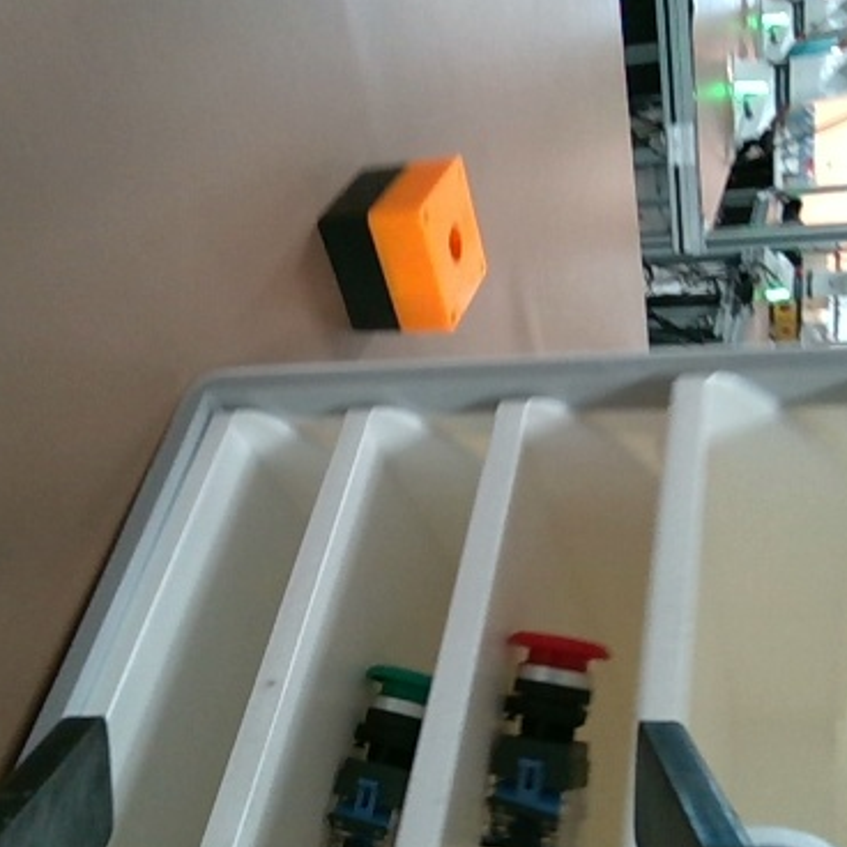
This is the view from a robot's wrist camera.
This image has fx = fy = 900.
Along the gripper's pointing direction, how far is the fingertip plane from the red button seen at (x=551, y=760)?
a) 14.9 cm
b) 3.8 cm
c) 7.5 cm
a) 14.9 cm
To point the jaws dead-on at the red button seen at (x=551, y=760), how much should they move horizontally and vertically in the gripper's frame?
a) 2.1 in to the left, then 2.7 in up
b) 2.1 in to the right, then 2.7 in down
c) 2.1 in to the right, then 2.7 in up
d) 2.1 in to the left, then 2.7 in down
b) 2.1 in to the right, then 2.7 in down
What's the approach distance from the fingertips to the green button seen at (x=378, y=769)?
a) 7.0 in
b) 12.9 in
a) 7.0 in
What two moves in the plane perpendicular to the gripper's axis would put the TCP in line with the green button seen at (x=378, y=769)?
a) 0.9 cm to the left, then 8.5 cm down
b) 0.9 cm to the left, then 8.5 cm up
a) 0.9 cm to the left, then 8.5 cm down
